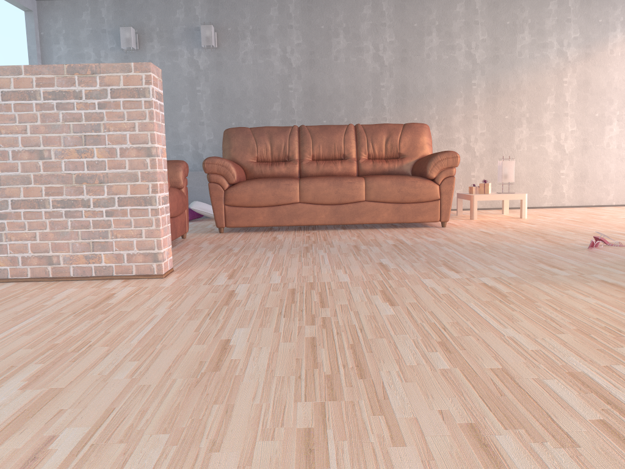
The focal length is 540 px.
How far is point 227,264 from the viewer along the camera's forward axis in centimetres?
310

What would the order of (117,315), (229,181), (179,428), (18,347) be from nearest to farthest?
(179,428)
(18,347)
(117,315)
(229,181)

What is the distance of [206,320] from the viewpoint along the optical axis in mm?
1935

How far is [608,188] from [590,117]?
861 millimetres

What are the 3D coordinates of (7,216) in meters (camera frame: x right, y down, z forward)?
(-1.51, -0.09, 2.68)

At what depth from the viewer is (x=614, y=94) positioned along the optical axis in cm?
624

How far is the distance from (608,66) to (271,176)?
4.17 meters

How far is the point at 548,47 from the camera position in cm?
617

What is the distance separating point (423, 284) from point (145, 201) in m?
1.40

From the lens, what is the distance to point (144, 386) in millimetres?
1345

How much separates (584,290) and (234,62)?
491 cm

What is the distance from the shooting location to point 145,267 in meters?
2.72

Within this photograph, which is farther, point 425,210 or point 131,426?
point 425,210

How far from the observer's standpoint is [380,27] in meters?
6.12

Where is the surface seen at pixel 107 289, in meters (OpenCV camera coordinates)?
(-0.95, 0.25, 2.50)

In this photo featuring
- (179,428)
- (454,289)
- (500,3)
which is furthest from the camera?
(500,3)

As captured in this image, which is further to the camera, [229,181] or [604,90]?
[604,90]

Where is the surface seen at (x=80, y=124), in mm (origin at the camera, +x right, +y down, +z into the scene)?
(-1127, -536, 2633)

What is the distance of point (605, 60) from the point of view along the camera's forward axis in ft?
20.3

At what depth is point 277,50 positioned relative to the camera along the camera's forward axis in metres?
6.14

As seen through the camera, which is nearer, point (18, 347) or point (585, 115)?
point (18, 347)

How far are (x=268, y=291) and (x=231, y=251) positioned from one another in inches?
49.3

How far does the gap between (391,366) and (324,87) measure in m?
5.17
